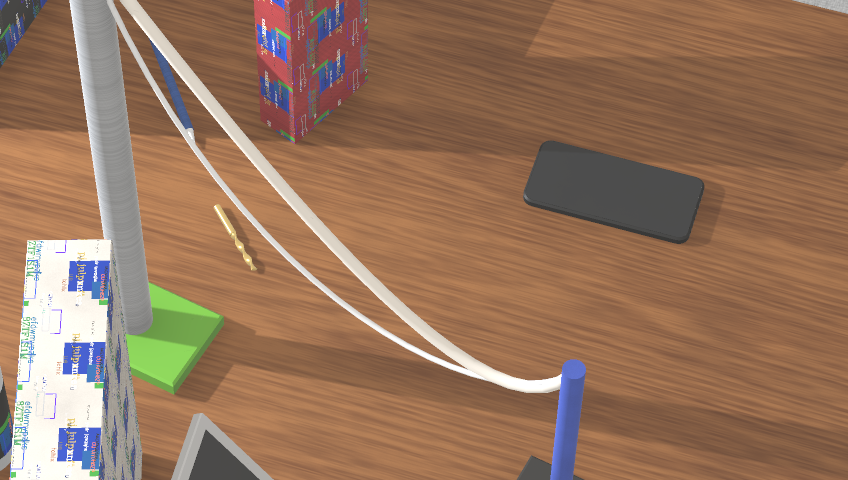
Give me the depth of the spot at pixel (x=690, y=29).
2.22 meters
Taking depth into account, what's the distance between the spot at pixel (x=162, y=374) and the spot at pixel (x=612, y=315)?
0.36 meters
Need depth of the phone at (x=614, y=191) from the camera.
2.11 meters
